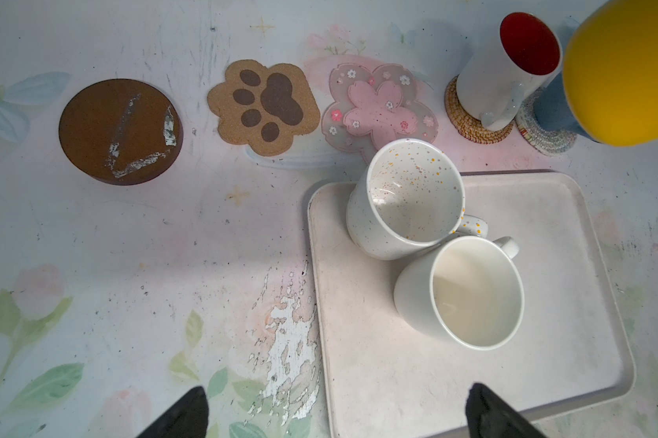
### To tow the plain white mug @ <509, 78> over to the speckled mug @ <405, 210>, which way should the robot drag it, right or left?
Left

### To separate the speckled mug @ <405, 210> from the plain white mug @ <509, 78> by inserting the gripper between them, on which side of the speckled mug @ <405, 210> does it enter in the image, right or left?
Right

